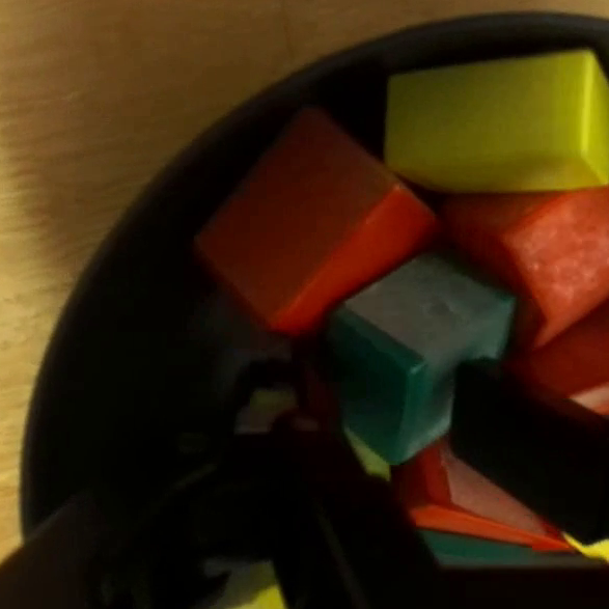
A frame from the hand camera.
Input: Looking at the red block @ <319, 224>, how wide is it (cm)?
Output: 3.8
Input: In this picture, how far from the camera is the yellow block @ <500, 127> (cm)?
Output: 13.3
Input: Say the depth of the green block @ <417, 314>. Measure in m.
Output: 0.147
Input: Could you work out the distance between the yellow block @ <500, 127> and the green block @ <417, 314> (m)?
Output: 0.037
